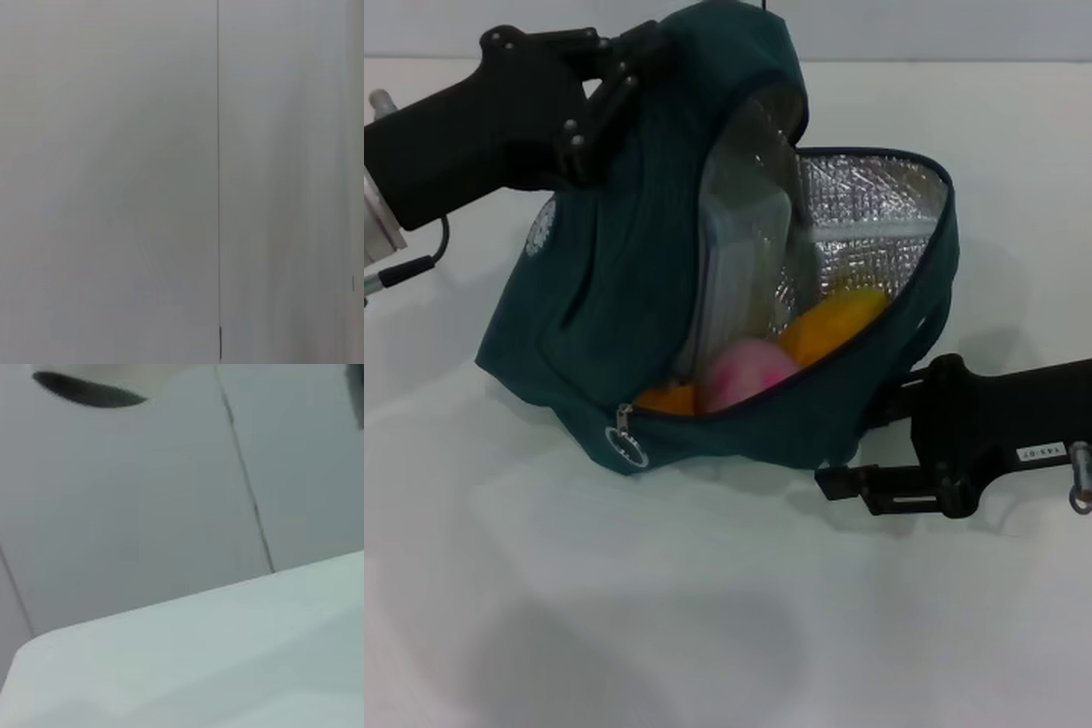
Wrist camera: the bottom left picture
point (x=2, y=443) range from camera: 4.7 feet
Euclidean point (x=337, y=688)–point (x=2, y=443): 3.2 feet
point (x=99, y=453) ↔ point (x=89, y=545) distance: 0.4 feet
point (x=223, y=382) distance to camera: 4.4 feet
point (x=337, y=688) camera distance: 1.8 feet
